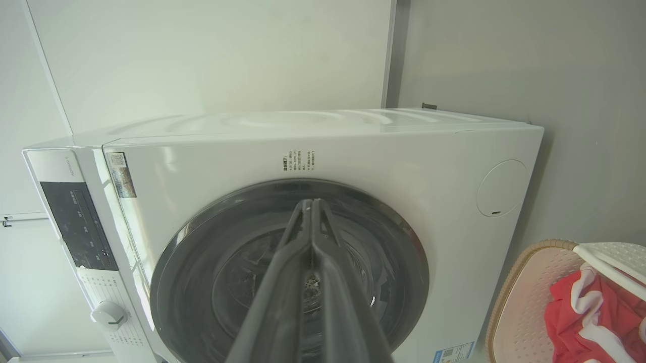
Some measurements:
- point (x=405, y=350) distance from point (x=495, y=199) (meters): 0.39
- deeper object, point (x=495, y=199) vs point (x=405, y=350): point (x=405, y=350)
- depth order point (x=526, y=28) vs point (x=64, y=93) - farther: point (x=64, y=93)
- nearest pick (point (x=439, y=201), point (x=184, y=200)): point (x=184, y=200)
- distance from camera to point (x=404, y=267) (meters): 0.46
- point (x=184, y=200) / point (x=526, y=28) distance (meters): 0.71
